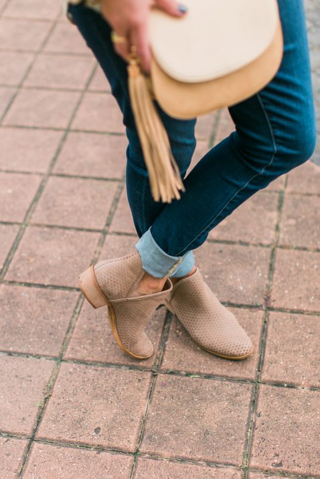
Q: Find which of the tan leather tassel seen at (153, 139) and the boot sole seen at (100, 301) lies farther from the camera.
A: boot sole
